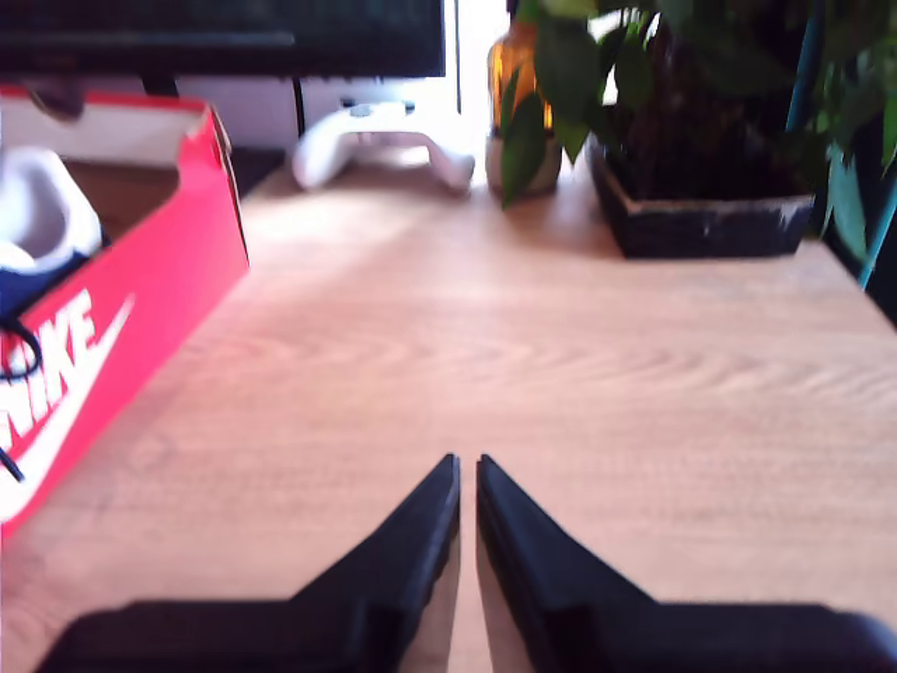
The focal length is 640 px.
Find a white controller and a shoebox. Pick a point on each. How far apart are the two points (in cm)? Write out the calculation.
White controller: pixel (334, 140), depth ≈ 54.3 cm
Shoebox: pixel (147, 160), depth ≈ 39.5 cm
Difference in the image plane ≈ 10.4 cm
Depth difference = 54.3 - 39.5 = 14.8 cm
Total distance = √(difference in the image plane² + depth difference²) = √(10.4² + 14.8²) = 18.1 cm
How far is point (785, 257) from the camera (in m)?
0.425
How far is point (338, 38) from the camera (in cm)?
40.1
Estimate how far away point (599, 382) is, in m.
0.331
